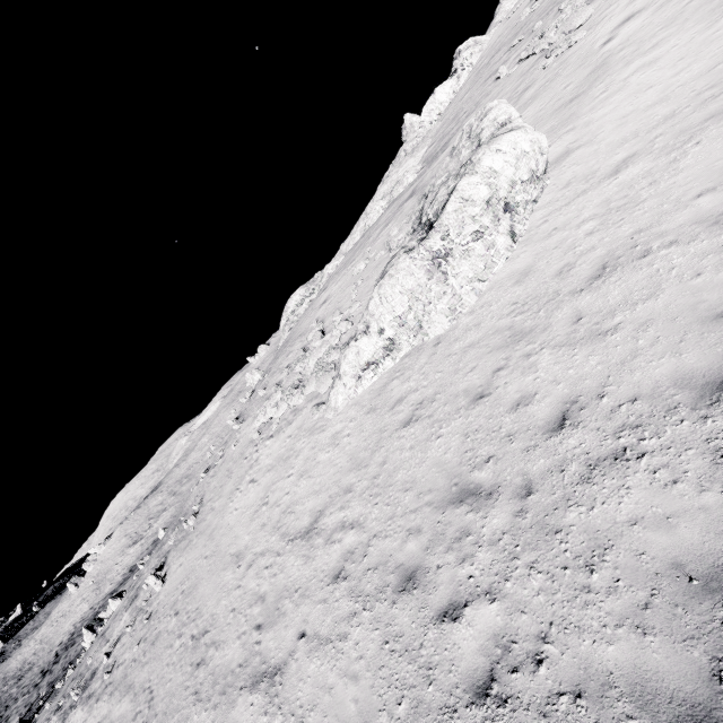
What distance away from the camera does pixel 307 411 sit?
15.3 m

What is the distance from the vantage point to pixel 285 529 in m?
11.2

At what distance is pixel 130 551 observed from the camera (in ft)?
220

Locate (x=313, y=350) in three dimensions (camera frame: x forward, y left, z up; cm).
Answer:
(1772, 235, 53)

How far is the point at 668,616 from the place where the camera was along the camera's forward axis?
4.01m

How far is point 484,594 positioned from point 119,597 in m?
35.5

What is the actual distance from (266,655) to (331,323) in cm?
1398

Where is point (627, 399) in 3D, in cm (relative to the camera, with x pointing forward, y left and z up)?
(599, -441, -63)

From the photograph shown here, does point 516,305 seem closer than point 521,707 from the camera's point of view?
No

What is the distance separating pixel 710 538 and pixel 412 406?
676 centimetres

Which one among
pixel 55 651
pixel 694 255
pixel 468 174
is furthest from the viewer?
pixel 55 651

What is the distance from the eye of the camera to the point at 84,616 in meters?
58.6

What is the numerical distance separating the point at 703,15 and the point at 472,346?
44.6 feet

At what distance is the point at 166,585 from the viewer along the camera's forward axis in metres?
16.0

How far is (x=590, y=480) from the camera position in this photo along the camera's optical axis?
18.3 ft

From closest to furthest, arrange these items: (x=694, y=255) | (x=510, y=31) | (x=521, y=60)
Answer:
1. (x=694, y=255)
2. (x=521, y=60)
3. (x=510, y=31)

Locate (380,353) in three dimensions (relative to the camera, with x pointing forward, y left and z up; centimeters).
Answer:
(1280, -66, 30)

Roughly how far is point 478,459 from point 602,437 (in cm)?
234

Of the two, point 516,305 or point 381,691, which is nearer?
point 381,691

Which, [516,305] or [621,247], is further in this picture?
[516,305]

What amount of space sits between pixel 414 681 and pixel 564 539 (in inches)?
125

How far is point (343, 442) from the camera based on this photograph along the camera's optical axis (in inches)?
472

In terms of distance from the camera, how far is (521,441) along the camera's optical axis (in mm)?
7004
